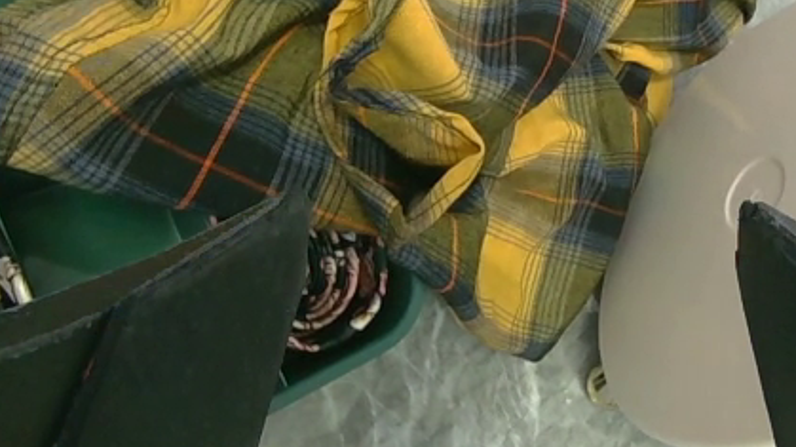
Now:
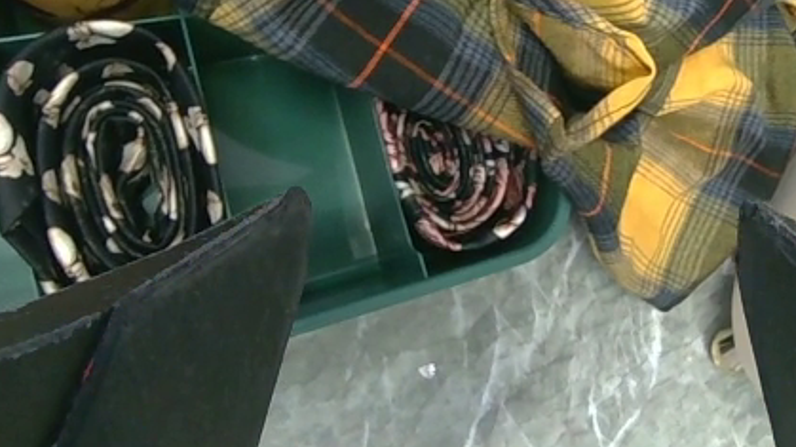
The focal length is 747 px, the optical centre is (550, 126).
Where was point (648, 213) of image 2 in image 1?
[506, 271]
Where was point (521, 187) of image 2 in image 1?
[373, 274]
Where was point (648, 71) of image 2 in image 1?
[478, 147]
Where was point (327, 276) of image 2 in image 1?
hidden
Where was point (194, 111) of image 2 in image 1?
[3, 261]
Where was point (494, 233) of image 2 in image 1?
[352, 325]
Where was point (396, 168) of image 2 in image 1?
hidden
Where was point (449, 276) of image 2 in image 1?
[312, 379]
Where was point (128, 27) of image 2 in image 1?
out of view
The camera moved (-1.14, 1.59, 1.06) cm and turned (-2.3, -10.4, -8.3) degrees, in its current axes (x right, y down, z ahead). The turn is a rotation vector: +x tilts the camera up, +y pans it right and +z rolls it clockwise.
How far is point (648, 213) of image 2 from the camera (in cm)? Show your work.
In image 1: (506, 271)
Lens distortion: small
Without the rotation = (506, 271) rotated by (2.3, 10.4, 8.3) degrees = (623, 243)
Parallax in y = 243 − 213 = 30 px
Pixels from centre = 243 − 126 = 117 px
Depth = (focal length × move down − pixels from centre × move ahead) ÷ parallax = (747 × 1.59 − 117 × 1.06) ÷ 30 = (1187.73 − 124.02) ÷ 30 = 1063.71 ÷ 30 = 35.5 cm
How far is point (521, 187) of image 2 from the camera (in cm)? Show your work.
In image 1: (373, 274)
Lens distortion: small
Without the rotation = (373, 274) rotated by (2.3, 10.4, 8.3) degrees = (495, 223)
Parallax in y = 223 − 187 = 36 px
Pixels from centre = 223 − 126 = 97 px
Depth = (focal length × move down − pixels from centre × move ahead) ÷ parallax = (747 × 1.59 − 97 × 1.06) ÷ 36 = (1187.73 − 102.82) ÷ 36 = 1084.91 ÷ 36 = 30.1 cm
